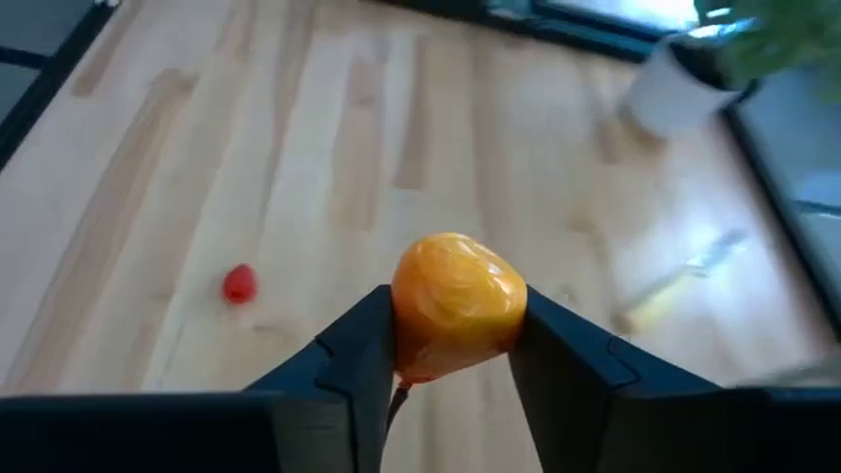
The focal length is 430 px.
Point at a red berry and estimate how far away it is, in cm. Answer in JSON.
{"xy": [238, 281], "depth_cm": 29.8}
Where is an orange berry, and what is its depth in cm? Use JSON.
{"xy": [459, 298], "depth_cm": 8.3}
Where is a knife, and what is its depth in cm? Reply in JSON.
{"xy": [670, 292], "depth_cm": 38.6}
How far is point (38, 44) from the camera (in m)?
0.38
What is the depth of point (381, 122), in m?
0.42
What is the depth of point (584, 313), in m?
0.36
